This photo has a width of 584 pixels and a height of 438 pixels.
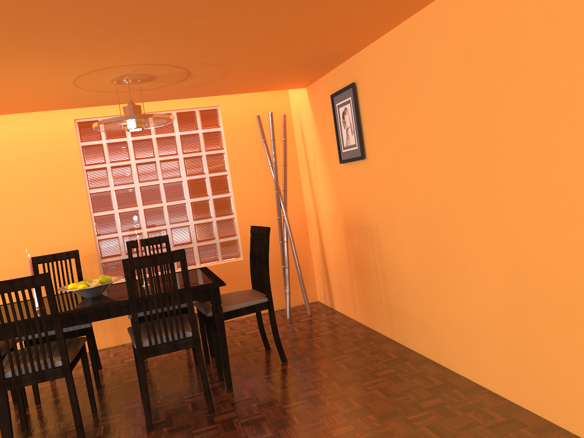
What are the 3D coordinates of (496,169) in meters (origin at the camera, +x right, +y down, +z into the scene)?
(0.80, -0.19, 1.97)

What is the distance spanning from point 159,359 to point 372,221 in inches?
65.4

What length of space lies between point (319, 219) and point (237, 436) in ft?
6.84

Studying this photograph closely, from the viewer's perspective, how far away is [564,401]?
6.00 feet

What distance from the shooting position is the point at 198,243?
4.00 metres

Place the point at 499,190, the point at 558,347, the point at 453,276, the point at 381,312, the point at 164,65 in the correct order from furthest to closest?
the point at 381,312
the point at 164,65
the point at 453,276
the point at 499,190
the point at 558,347

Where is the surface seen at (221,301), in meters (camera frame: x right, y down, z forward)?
(-0.37, 0.43, 2.64)

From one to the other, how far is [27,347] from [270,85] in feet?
7.28

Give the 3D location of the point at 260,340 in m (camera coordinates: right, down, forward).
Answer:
(-0.22, 0.83, 3.44)

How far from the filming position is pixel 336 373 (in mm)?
2679

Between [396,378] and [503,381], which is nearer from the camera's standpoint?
[503,381]

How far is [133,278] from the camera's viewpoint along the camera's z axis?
132 inches

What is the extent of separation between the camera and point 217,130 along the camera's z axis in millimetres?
4030

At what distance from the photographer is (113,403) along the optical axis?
2709mm

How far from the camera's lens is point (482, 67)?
6.41ft

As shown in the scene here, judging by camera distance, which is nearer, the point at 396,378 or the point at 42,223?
the point at 396,378

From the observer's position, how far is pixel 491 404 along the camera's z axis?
2106mm

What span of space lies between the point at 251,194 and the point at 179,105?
89 cm

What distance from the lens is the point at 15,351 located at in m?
2.18

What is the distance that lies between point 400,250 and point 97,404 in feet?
6.07

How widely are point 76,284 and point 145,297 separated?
0.46 metres

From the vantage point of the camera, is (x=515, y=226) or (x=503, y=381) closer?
(x=515, y=226)

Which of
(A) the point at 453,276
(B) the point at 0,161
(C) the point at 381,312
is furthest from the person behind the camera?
(B) the point at 0,161
